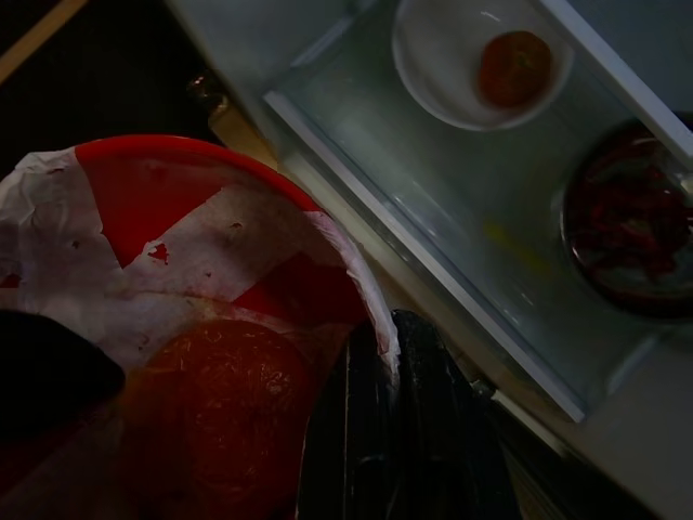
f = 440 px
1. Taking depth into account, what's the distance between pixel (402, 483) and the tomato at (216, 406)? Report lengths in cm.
approximately 8.1 cm
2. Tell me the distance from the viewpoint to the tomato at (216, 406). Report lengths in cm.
approximately 13.0 cm
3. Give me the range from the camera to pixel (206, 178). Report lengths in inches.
approximately 4.3 in
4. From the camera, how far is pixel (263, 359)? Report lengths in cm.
approximately 13.3 cm
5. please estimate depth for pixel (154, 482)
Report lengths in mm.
approximately 129 mm
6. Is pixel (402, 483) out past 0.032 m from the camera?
yes
